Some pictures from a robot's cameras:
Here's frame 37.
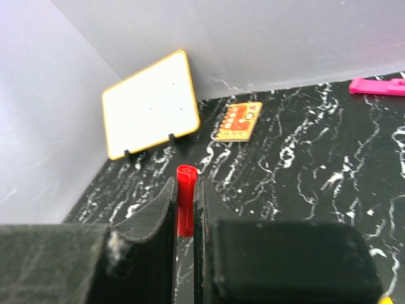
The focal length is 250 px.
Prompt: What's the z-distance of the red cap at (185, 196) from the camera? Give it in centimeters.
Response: 13.7 cm

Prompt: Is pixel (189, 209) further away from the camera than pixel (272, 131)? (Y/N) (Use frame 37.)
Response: N

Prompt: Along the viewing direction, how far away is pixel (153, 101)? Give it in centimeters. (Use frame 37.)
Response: 63.5 cm

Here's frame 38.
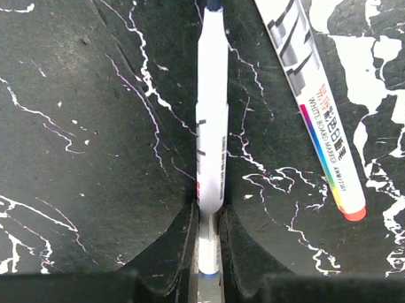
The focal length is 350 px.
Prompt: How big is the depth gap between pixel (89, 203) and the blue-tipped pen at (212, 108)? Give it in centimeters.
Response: 3.8 cm

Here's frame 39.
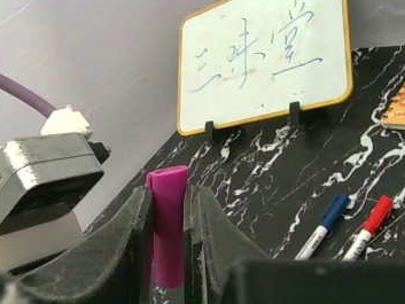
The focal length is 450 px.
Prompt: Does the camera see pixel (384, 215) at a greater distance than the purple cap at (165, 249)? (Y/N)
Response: Y

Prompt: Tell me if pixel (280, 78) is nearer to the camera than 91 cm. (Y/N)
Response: Y

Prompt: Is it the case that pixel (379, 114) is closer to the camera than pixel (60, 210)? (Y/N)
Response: N

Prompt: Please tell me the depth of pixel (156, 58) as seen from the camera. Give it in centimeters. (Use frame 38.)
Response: 10.2 cm

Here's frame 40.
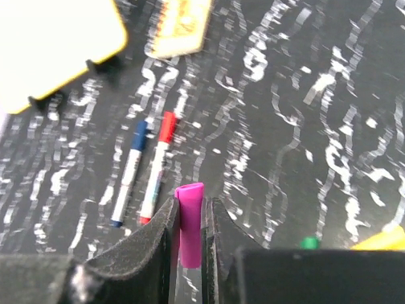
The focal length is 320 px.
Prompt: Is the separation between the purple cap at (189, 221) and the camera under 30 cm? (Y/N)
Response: Y

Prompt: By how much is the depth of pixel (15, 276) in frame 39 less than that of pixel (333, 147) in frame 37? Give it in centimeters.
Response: 18.5 cm

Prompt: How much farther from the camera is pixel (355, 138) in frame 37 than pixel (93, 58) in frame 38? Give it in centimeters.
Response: 26.7 cm

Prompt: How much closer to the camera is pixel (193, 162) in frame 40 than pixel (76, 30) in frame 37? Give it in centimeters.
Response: 35.2 cm

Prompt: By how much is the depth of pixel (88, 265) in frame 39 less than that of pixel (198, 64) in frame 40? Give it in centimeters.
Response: 33.7 cm

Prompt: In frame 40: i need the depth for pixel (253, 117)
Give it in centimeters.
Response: 34.0 cm

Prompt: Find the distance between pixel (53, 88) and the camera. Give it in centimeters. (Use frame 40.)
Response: 54.7 cm

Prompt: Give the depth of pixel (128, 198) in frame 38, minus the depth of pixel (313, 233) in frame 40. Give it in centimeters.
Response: -12.0 cm

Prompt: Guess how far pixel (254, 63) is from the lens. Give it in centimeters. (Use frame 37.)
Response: 54.5 cm

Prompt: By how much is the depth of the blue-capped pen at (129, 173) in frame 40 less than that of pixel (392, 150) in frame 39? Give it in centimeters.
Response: 7.2 cm

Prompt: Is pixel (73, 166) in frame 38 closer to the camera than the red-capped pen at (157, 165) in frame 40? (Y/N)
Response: Y

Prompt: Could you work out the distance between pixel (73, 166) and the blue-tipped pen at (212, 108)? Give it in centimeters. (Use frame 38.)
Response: 6.0 cm

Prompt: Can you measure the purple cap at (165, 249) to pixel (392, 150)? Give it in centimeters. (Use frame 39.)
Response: 38.8 cm

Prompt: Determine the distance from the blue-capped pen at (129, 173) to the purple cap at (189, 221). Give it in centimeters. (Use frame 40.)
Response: 27.1 cm

